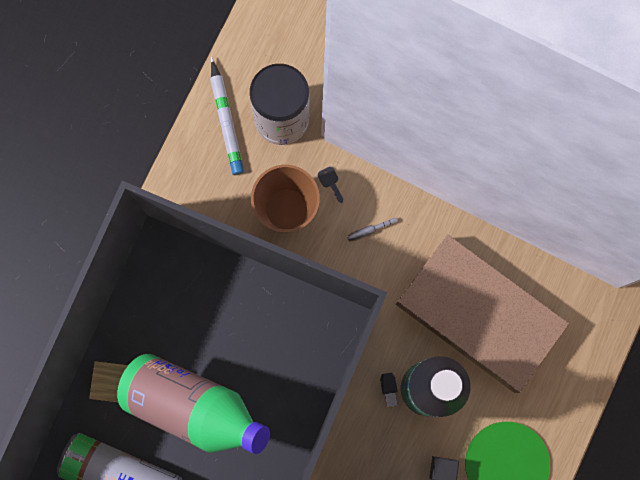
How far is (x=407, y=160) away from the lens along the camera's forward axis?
1.283 meters

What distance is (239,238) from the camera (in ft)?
3.983

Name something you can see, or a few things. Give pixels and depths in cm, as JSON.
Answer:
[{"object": "bottle", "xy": [436, 387], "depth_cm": 115.5}]

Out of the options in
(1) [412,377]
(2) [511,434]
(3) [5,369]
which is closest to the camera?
(1) [412,377]

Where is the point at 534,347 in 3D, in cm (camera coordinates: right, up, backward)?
(24.5, -12.3, -131.8)

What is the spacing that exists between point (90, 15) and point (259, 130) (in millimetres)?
994

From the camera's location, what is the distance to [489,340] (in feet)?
4.326

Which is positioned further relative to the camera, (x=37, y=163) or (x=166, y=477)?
(x=37, y=163)

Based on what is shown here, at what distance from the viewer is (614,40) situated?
2.604 ft

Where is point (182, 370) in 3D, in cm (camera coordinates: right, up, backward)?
(-14.7, -13.9, -123.5)

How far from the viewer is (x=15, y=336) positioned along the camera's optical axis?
2142 mm

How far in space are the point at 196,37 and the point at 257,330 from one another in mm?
1021

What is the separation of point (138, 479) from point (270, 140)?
419 mm

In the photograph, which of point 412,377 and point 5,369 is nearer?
point 412,377

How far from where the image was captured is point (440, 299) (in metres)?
1.325

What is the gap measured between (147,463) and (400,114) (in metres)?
0.493

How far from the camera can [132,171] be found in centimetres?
218.9

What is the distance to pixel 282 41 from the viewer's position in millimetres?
1406
